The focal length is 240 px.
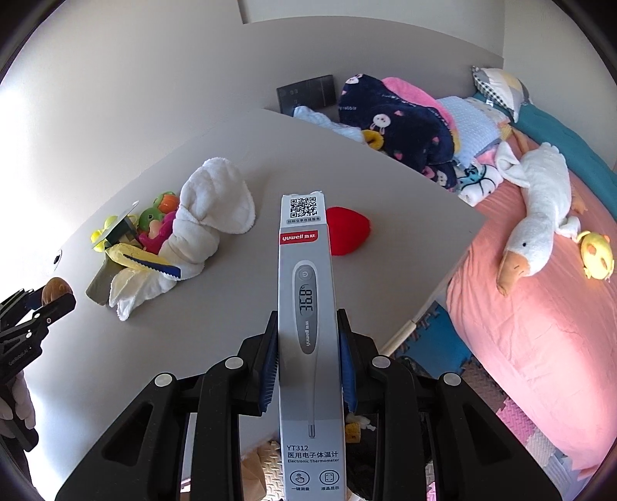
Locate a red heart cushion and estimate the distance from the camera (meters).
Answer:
[347,235], 0.195 meters

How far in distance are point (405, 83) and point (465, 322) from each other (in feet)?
2.496

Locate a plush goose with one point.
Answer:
(536, 227)

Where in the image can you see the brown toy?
(55, 289)

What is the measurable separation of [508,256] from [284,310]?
613mm

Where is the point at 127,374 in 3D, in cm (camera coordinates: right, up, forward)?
(-17.4, -11.7, 15.4)

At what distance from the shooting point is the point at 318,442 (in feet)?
0.230

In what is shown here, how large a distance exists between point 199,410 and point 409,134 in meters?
0.502

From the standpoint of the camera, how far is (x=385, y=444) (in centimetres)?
4.2

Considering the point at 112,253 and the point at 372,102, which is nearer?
the point at 112,253

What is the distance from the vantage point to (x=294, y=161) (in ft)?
0.999

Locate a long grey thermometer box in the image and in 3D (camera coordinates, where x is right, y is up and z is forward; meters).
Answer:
(306, 292), at (-0.001, -0.019, 0.105)

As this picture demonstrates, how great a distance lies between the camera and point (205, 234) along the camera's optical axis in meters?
0.198

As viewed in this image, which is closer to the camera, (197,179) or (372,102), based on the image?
(197,179)

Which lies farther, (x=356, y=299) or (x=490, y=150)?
(x=490, y=150)

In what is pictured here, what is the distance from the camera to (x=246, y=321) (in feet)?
0.592

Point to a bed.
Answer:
[540,308]

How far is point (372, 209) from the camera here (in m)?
0.236

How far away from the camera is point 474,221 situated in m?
0.212

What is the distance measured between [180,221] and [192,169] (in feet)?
0.636

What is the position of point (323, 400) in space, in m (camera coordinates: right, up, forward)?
(0.006, -0.059, 0.080)

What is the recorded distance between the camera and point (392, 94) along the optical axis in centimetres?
43.9
